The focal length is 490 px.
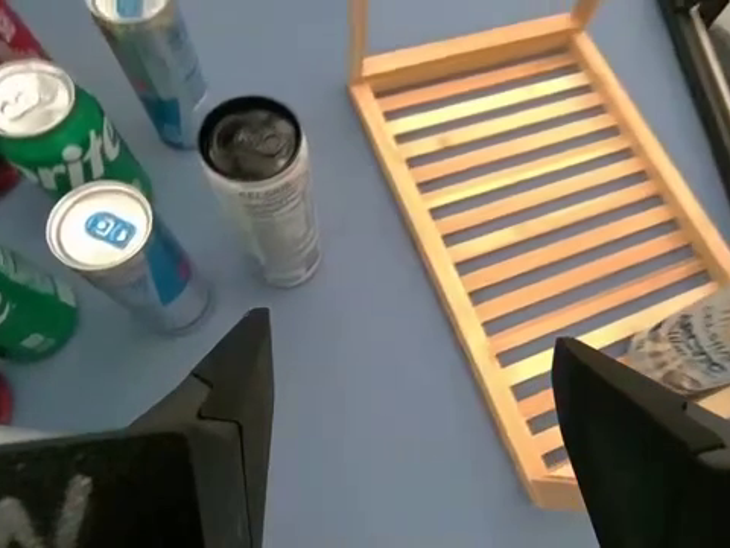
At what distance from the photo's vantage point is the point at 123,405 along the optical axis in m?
0.358

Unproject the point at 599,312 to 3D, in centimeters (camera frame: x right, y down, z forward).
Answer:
(19.5, 3.2, 39.4)

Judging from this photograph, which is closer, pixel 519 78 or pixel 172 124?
pixel 172 124

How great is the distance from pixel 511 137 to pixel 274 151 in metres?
0.278

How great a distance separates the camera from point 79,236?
10.28 inches

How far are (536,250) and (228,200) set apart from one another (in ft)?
0.856

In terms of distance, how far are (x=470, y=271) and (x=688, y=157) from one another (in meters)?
0.264

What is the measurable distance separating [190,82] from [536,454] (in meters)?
0.373

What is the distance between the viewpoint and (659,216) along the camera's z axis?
430 millimetres

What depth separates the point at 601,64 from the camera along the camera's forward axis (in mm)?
475

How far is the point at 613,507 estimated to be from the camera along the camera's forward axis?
78 millimetres

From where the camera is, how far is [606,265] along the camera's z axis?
0.410 metres

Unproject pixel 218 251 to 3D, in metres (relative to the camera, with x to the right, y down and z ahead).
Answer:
(-0.117, -0.018, 0.405)

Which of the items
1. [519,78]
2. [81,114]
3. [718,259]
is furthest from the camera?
[519,78]

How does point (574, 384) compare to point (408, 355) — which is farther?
point (408, 355)

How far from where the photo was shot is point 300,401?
0.363 meters

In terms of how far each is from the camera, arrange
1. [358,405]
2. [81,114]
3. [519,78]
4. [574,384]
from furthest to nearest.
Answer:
[519,78], [358,405], [81,114], [574,384]

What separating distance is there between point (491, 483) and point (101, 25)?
40.3 cm

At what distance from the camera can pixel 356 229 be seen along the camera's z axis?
1.371 ft

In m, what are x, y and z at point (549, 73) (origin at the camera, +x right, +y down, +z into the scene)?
(0.189, -0.204, 0.489)

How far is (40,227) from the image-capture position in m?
0.408

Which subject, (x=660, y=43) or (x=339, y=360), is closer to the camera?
(x=339, y=360)

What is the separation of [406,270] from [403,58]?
199 millimetres
